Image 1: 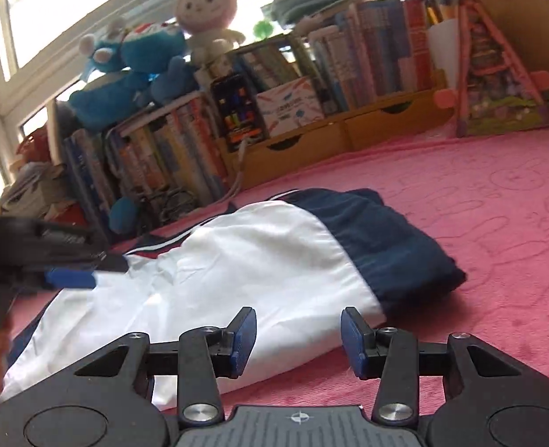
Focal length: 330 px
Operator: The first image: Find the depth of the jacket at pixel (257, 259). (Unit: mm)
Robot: 271 millimetres
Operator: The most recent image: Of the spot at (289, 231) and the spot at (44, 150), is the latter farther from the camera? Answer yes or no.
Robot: yes
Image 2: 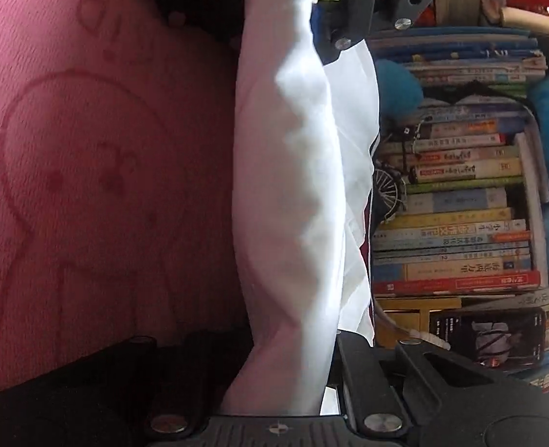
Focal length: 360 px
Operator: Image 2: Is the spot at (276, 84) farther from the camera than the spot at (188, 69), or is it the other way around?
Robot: the spot at (188, 69)
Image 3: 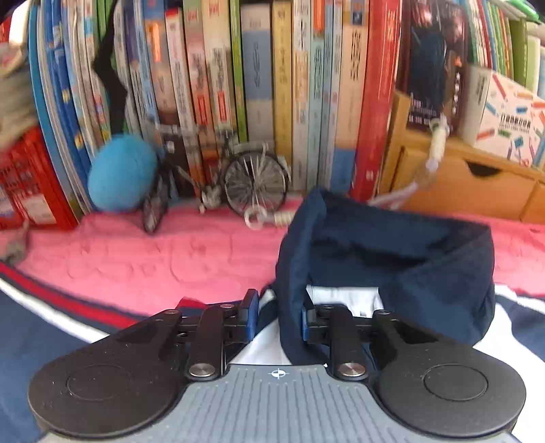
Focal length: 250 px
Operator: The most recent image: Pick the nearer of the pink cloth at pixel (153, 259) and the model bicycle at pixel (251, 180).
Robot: the pink cloth
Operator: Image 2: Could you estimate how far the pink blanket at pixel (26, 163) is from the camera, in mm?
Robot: 74 millimetres
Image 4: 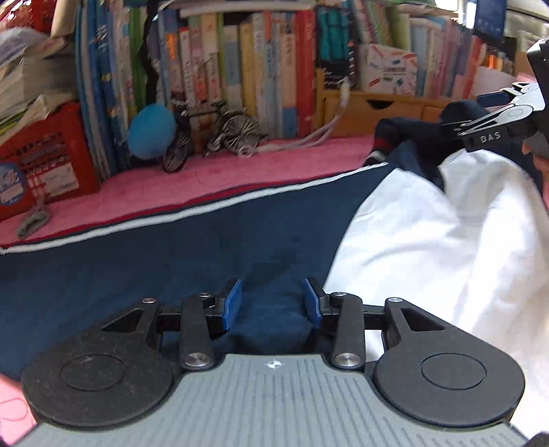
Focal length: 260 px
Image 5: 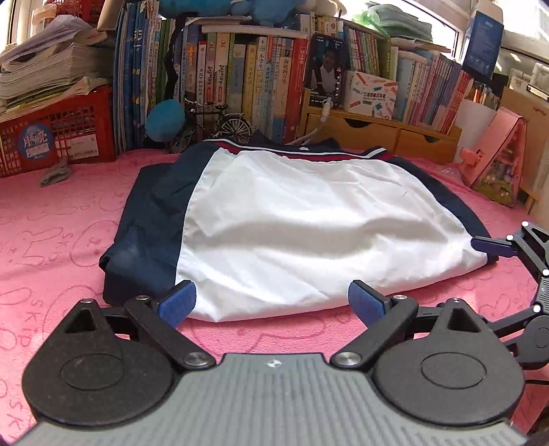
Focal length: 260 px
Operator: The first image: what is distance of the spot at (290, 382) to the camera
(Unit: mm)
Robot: 184 millimetres
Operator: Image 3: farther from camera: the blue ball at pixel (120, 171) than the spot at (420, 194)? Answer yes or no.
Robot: no
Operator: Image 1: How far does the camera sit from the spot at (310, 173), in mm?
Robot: 623 millimetres
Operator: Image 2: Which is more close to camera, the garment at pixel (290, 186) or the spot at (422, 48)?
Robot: the garment at pixel (290, 186)
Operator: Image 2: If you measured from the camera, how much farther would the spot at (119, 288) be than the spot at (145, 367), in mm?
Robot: 25 millimetres
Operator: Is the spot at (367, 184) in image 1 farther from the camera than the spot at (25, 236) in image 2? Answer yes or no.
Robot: yes
